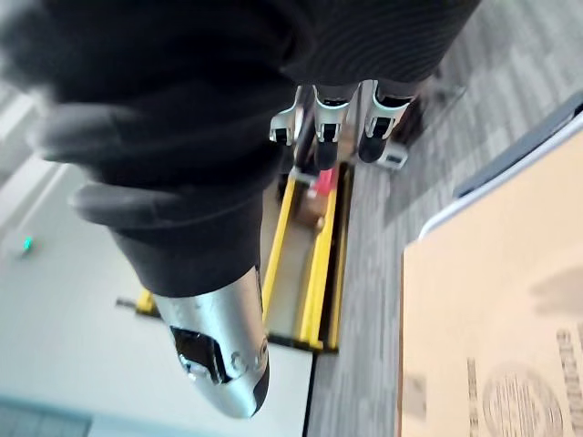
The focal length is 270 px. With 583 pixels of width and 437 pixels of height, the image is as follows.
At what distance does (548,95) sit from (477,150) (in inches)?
10.88

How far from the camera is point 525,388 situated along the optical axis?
191 mm

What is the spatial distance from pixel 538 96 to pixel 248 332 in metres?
1.241

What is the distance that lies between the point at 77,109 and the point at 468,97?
1.562 meters

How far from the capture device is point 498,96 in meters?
1.052

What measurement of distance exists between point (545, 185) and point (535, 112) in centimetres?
94.8

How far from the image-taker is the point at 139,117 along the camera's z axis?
0.151ft

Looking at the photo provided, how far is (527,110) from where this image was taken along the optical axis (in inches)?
35.68

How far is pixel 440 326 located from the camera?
0.294 metres

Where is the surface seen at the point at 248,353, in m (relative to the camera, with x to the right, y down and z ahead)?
(-0.010, 0.034, 0.076)

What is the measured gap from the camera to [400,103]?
0.126 metres

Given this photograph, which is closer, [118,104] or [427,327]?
[118,104]

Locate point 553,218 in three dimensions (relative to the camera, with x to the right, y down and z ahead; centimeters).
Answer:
(20.5, -0.8, 20.9)

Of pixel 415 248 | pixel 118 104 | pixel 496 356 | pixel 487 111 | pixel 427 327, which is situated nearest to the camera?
pixel 118 104

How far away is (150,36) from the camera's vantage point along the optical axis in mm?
40

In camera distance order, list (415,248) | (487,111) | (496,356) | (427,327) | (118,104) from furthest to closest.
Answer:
1. (487,111)
2. (415,248)
3. (427,327)
4. (496,356)
5. (118,104)

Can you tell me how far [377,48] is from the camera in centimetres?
6.2

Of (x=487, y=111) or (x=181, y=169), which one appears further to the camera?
(x=487, y=111)

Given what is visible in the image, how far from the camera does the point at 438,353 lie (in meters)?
0.285

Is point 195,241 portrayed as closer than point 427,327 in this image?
Yes

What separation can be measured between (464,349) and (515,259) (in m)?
0.093

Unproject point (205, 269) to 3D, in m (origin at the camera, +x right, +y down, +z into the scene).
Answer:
(-0.018, 0.009, 0.062)

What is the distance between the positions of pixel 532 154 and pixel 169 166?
37.2 centimetres
